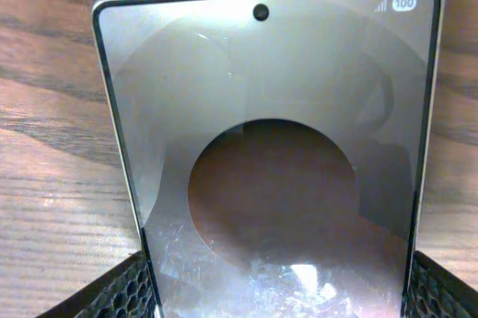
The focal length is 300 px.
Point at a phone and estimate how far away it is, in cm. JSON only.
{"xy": [268, 91], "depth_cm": 7.2}
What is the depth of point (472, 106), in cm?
8.7
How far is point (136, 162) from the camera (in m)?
0.08
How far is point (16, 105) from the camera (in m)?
0.08
